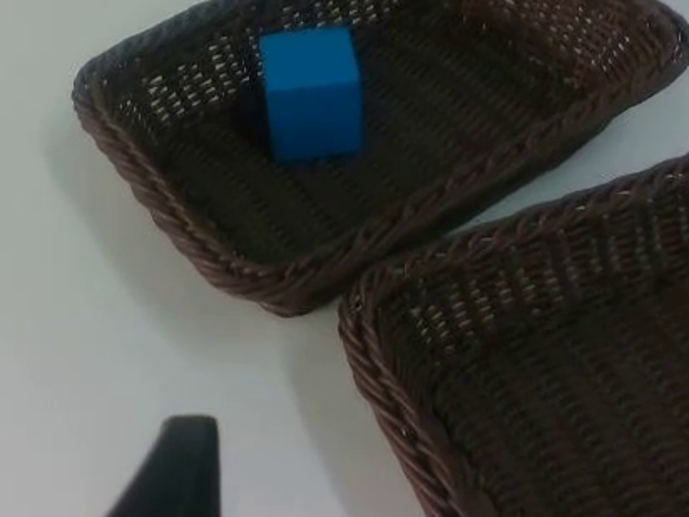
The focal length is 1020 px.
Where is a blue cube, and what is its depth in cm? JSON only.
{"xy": [310, 66], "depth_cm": 53.4}
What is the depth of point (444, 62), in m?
0.605
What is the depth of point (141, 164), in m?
0.495
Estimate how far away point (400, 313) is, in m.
0.458
